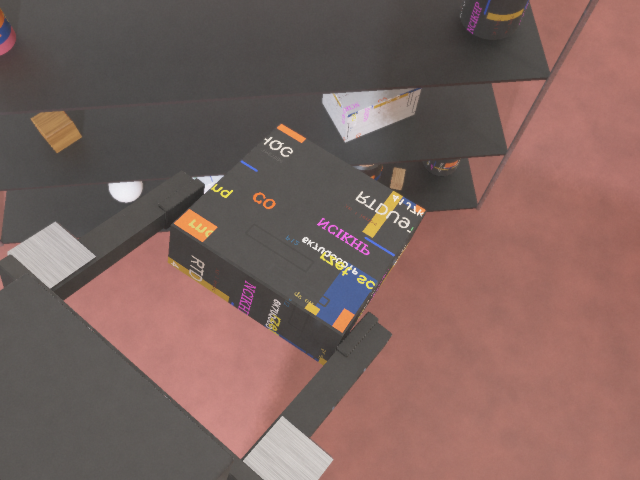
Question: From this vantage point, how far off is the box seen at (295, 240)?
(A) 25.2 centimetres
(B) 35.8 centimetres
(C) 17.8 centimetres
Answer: A

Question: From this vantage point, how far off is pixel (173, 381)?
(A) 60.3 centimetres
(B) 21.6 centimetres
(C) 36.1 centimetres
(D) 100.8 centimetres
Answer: D

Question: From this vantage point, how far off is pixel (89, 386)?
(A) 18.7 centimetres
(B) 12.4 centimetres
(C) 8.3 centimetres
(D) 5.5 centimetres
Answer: A

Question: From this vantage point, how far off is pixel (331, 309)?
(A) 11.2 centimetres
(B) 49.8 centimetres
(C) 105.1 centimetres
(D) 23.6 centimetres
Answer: D

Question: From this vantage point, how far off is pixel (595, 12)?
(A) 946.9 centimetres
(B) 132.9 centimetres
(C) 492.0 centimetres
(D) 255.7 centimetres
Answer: B

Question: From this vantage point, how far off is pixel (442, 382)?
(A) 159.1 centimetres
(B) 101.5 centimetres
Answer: B

